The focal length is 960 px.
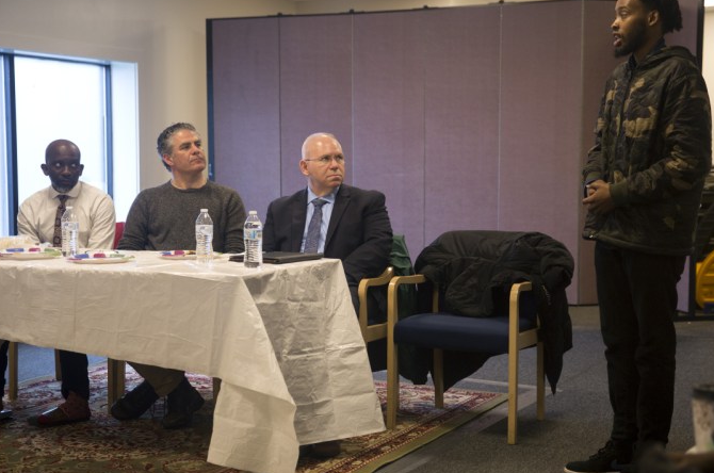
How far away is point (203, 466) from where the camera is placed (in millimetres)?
3500

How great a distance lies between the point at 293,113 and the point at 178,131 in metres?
3.97

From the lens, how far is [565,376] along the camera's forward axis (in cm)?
514

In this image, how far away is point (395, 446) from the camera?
12.3 ft

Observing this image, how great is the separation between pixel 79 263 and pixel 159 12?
5347mm

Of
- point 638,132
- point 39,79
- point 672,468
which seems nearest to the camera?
point 672,468

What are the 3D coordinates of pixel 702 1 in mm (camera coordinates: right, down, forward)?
(2537, -1724, 6978)

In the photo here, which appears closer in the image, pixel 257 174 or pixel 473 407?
pixel 473 407

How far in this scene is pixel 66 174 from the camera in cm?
447

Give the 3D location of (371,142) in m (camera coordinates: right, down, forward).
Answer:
(0.12, -0.80, 8.07)

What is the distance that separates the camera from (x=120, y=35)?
801 centimetres

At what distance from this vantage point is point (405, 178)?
7.99m

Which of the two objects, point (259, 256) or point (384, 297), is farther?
point (384, 297)

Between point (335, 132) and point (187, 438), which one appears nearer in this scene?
point (187, 438)

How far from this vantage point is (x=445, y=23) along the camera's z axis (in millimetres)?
7758

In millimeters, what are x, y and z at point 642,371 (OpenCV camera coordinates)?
(923, 436, 3087)

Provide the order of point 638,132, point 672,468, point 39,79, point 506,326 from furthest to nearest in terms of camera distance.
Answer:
1. point 39,79
2. point 506,326
3. point 638,132
4. point 672,468

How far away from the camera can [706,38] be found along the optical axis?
35.2ft

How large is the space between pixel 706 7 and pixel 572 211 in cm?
441

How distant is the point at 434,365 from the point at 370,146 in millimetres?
3940

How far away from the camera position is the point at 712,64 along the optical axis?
419 inches

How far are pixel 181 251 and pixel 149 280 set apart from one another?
0.58 metres

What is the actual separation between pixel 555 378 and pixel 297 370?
4.11 ft
